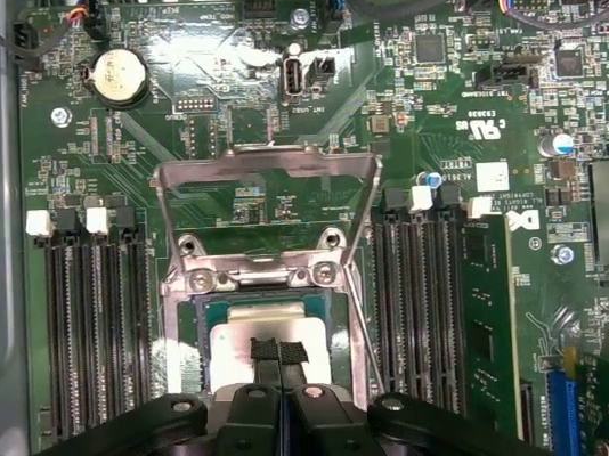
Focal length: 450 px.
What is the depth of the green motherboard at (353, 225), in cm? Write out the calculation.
True span ≈ 21.9 cm
Opposite edges: (29, 224), (595, 226)
Apparent span = √((595 − 29)² + (226 − 224)²) = 566 px
Distance from the camera = focal length × true span ÷ apparent span = 450 × 21.9 ÷ 566 = 17.4 cm
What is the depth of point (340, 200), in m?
0.179
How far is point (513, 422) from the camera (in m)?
0.146
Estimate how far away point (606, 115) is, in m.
0.185
